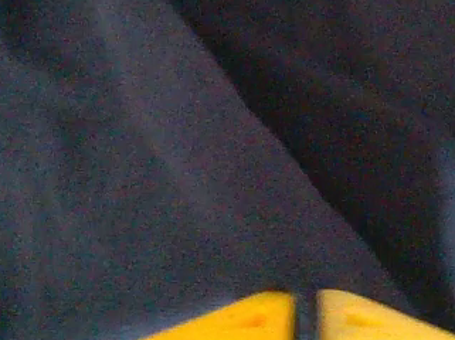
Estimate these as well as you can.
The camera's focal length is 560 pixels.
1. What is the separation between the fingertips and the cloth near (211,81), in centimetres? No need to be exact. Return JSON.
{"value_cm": 10}
